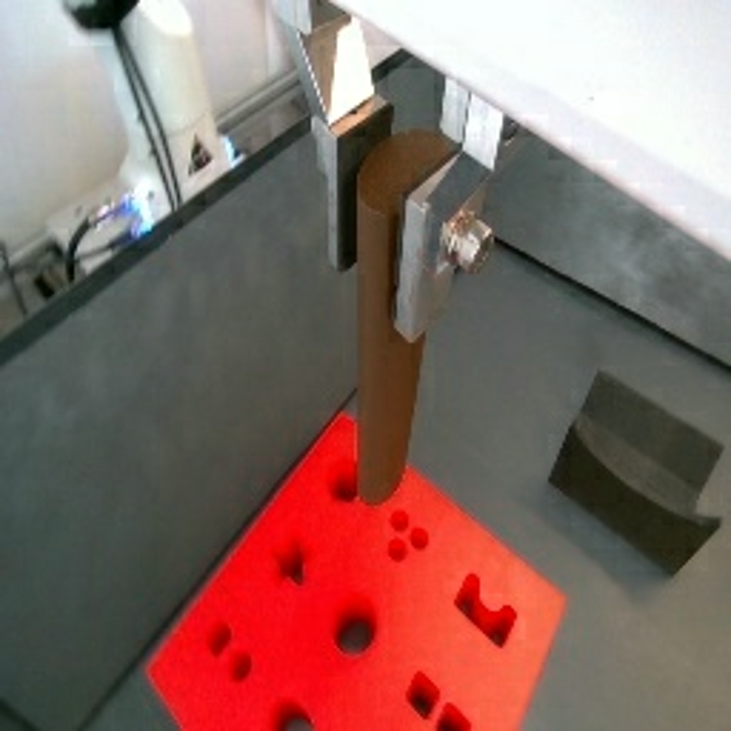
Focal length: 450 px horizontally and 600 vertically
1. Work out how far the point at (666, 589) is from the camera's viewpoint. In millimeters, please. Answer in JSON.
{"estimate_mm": 393}
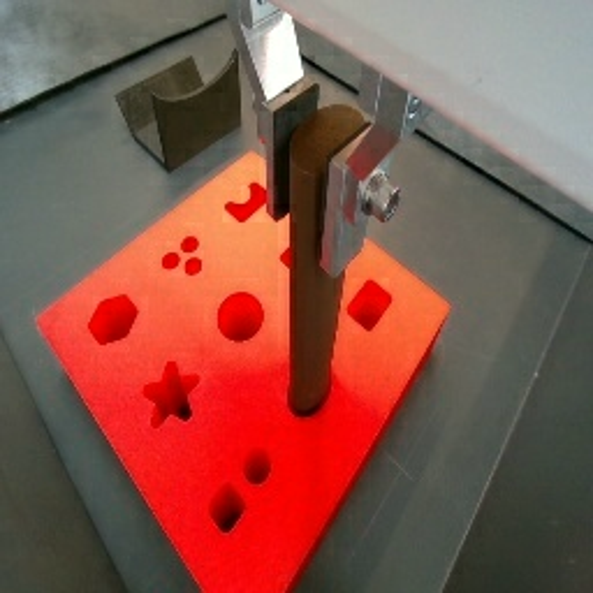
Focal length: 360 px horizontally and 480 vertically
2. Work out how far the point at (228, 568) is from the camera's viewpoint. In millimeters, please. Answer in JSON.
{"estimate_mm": 195}
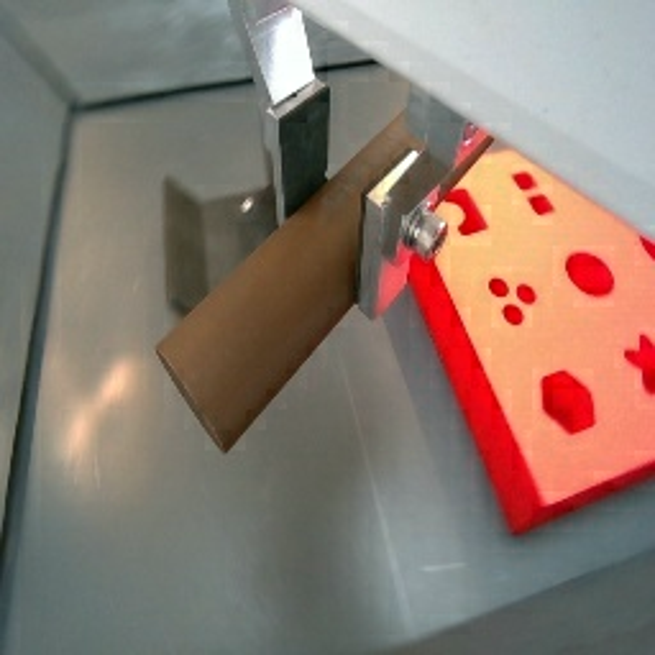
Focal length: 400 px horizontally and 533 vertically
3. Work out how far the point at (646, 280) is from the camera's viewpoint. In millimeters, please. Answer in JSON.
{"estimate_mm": 303}
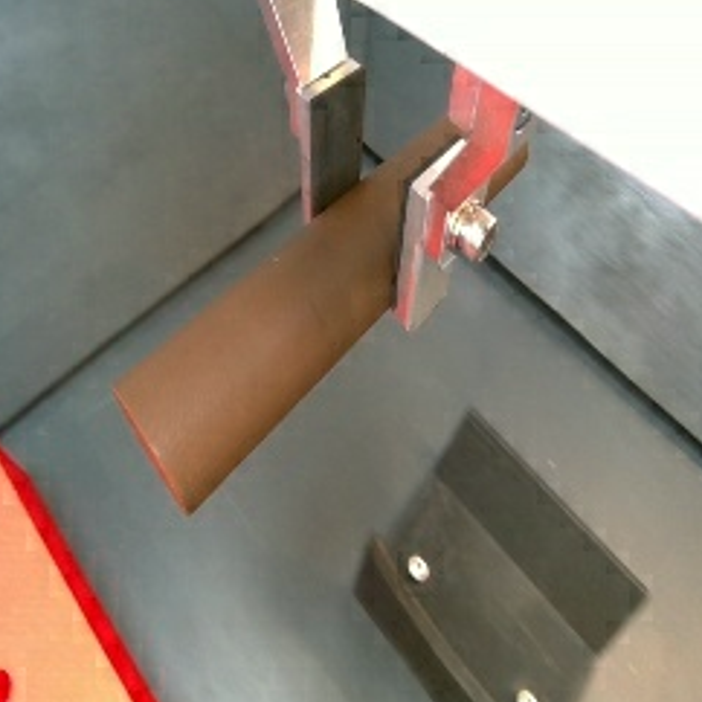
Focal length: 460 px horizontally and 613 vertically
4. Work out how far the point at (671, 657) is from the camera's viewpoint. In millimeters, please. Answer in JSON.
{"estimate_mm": 268}
